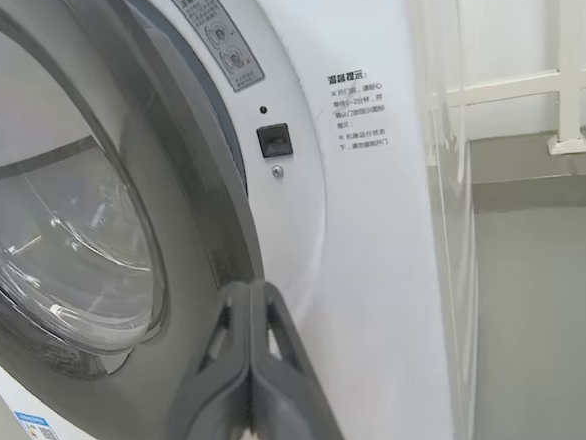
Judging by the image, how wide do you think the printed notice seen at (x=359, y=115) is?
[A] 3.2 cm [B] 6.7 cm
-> [A] 3.2 cm
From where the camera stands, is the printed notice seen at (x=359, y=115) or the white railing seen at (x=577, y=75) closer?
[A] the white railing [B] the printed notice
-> [B] the printed notice
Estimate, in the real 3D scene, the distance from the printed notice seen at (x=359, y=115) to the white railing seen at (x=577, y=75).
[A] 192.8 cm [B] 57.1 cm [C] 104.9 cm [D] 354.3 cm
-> [C] 104.9 cm
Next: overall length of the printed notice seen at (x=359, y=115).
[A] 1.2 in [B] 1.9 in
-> [B] 1.9 in
